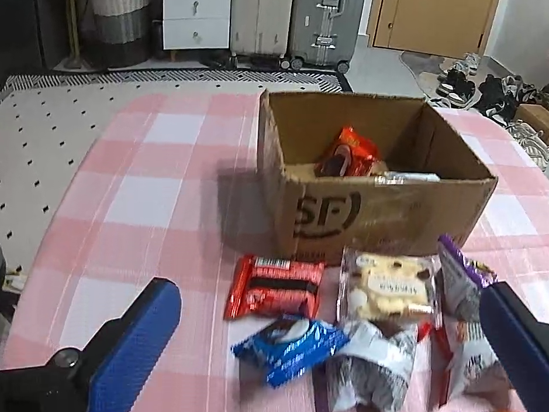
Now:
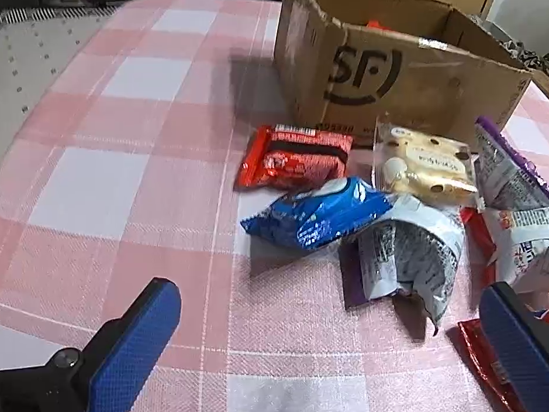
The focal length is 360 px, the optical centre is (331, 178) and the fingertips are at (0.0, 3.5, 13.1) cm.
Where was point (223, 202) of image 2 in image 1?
[215, 331]
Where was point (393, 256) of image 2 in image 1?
[351, 380]
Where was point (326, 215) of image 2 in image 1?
[291, 357]
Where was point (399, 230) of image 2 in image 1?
[355, 360]
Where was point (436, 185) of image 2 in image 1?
[394, 311]
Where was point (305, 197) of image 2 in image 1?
[277, 338]
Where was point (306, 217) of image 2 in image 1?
[275, 360]
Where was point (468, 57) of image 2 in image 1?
[426, 181]
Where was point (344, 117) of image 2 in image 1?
[315, 247]
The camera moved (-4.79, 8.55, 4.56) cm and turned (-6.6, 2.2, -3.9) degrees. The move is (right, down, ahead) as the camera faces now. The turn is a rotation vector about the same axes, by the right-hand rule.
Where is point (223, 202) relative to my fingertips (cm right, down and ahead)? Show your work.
Same point in image 1: (215, 331)
Lens distortion: too large to triangulate
Estimated depth ≈ 28.6 cm
Right of the camera ≈ -8.8 cm
Down from the camera ≈ 2.0 cm
Offset = (right, down, depth) − fingertips = (-8.8, 2.0, 28.6) − (0.0, 3.5, 13.1) = (-8.8, -1.5, 15.5) cm
Would the fingertips close on that exact spot? no
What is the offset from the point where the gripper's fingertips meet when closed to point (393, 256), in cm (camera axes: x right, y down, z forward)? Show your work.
Same point in image 1: (351, 380)
Lens distortion: too large to triangulate
Estimated depth ≈ 24.2 cm
Right of the camera = (x − centre x) × depth ÷ focal length = (393 − 331) × 24.2 ÷ 360 = 4.2 cm
Down from the camera = (y − centre y) × depth ÷ focal length = (256 − 178) × 24.2 ÷ 360 = 5.2 cm
Offset = (right, down, depth) − fingertips = (4.2, 5.2, 24.2) − (0.0, 3.5, 13.1) = (4.2, 1.7, 11.1) cm
Would the fingertips close on that exact spot? no
